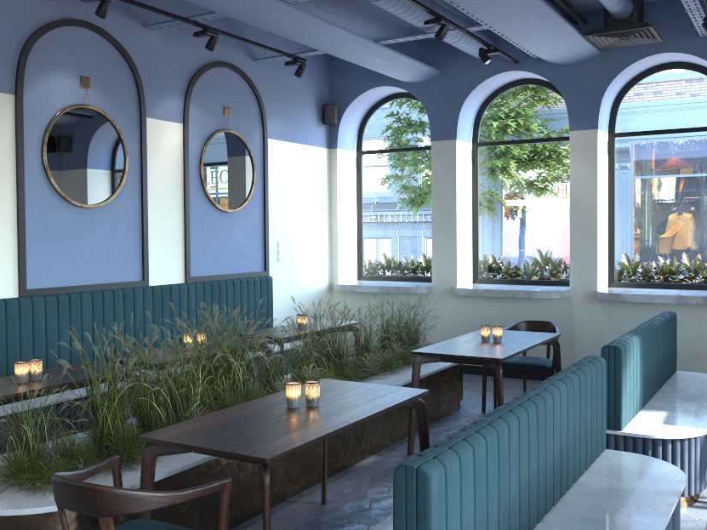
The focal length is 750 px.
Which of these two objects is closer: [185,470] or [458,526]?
[458,526]

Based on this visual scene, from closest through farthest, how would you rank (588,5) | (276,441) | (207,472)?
1. (276,441)
2. (207,472)
3. (588,5)

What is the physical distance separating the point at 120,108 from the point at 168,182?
2.72ft

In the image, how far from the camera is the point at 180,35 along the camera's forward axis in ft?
23.7

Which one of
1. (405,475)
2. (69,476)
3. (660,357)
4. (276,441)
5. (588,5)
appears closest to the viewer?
(405,475)

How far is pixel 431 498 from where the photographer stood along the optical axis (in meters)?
2.14

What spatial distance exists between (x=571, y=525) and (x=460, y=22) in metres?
5.62

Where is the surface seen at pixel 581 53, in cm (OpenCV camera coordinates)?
(229, -212, 748)

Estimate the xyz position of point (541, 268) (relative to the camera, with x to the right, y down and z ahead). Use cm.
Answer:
(216, 4, 864)

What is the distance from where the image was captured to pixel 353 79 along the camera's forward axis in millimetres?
9253

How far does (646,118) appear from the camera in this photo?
7985 millimetres

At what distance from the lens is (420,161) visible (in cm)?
938

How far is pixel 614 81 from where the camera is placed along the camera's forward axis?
25.3ft

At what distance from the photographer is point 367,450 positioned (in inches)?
215

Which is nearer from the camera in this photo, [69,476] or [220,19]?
[69,476]

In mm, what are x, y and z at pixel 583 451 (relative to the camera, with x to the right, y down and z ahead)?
(1097, 889, 3594)

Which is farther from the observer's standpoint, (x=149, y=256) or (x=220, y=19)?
(x=220, y=19)

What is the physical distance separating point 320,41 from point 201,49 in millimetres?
1324

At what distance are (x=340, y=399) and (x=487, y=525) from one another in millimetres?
1506

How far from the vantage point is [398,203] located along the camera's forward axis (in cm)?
956

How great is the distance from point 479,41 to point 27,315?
471 centimetres

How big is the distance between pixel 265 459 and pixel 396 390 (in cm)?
134

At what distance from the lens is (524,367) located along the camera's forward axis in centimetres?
657
